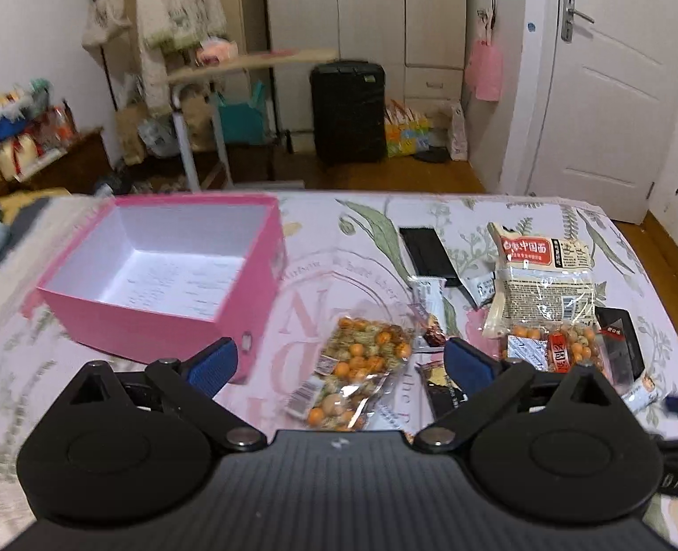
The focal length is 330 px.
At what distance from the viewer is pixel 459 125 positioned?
162.1 cm

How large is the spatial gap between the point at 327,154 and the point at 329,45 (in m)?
0.60

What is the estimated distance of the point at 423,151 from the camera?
5.781 feet

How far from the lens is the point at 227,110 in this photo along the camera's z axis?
1323 mm

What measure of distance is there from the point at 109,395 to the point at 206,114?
1.59 m

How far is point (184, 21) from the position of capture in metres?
1.03

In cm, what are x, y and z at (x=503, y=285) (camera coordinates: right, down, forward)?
(20.1, 1.4, 36.9)

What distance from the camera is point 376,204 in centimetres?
57.7

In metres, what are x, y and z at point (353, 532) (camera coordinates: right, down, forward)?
(0.002, 0.038, 0.038)

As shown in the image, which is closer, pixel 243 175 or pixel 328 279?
pixel 328 279

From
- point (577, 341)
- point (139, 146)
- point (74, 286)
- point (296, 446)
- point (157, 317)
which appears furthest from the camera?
point (139, 146)

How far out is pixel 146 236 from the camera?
473 mm

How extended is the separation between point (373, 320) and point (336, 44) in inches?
63.45

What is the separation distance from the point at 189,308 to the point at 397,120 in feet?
5.27

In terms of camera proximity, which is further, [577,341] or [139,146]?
[139,146]

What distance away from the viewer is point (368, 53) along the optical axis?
4.782ft

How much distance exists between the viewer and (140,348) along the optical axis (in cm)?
31.7

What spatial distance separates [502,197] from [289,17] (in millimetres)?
1439

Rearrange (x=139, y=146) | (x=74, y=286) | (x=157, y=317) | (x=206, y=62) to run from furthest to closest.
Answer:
(x=139, y=146) > (x=206, y=62) > (x=74, y=286) > (x=157, y=317)

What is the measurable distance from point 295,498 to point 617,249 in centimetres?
66.2

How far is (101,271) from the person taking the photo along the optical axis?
16.47 inches

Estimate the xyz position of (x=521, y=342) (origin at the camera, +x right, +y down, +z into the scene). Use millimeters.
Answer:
(199, 75, 317)

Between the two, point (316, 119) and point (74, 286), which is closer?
point (74, 286)
